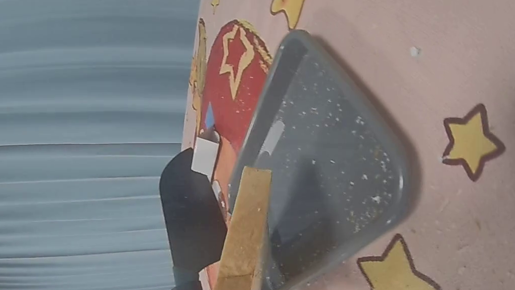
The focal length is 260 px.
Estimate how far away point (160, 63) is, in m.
0.942
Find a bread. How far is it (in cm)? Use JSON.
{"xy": [243, 250], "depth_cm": 9.0}
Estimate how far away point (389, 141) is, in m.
0.078
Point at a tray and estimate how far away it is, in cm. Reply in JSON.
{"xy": [346, 159], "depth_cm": 10.1}
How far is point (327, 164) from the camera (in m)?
0.113
